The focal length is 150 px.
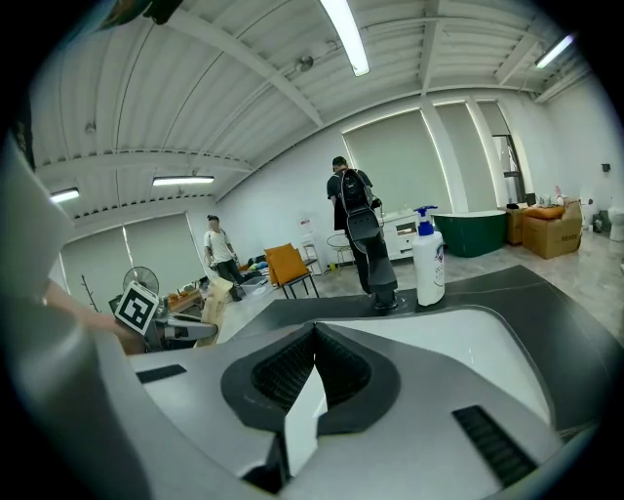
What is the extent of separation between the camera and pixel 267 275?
2990 millimetres

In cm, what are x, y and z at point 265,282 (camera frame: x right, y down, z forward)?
(-100.3, 64.0, 287.9)

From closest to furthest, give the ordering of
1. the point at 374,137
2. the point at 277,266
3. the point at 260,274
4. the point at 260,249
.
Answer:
the point at 277,266
the point at 374,137
the point at 260,274
the point at 260,249

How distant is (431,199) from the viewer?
2090 mm

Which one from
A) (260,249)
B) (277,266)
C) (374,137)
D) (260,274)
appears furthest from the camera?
(260,249)

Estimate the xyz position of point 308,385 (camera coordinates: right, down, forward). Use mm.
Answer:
(-11, 240, 210)

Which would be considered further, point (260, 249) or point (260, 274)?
point (260, 249)

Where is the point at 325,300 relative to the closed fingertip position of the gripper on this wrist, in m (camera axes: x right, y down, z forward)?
(0.040, 0.103, 0.347)

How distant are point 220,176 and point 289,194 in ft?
6.184

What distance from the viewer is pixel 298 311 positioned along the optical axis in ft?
1.444

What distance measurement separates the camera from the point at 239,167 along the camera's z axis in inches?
107.95

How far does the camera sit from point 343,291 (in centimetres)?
202.0

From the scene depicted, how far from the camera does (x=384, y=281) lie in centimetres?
20.7

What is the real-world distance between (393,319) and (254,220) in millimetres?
3813

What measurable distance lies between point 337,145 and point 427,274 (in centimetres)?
297.6

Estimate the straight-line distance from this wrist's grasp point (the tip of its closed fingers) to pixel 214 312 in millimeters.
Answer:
272

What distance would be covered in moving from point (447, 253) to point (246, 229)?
14.582 feet

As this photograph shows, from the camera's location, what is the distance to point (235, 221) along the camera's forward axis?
3851 millimetres

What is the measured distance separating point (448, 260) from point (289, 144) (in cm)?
345.1

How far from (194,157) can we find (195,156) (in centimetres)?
2.9

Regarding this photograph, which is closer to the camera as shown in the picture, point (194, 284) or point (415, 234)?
point (415, 234)

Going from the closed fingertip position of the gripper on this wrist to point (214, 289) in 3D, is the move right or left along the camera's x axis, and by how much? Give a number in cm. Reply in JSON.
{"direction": "left", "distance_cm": 20.8}

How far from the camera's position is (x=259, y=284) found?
2.773m

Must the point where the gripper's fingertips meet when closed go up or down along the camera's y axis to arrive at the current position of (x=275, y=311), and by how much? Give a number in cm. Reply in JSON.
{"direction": "down", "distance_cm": 15.2}

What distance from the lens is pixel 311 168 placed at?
8.862 feet

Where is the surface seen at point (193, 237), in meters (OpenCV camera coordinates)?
(-3.312, -0.370, 3.341)
